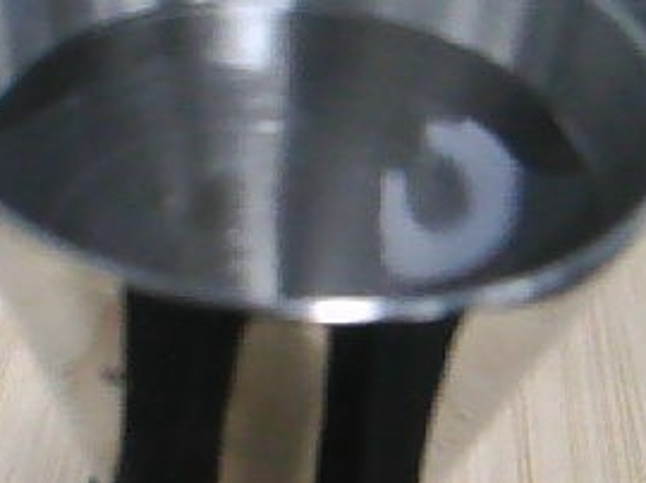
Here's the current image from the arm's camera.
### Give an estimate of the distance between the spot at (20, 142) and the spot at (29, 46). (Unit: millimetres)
Measured in 3D, the distance from the spot at (20, 142) to the spot at (29, 46) is 7 millimetres.

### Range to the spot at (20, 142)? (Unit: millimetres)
Looking through the camera, the spot at (20, 142) is about 85 millimetres away.

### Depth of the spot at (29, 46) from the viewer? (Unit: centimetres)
Seen from the camera, the spot at (29, 46) lies at a depth of 8.5 centimetres.

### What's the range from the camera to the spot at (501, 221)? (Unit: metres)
From the lens, the spot at (501, 221) is about 0.088 metres away.

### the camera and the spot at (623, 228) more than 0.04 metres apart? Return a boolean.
true

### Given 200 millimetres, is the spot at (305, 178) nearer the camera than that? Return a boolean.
true

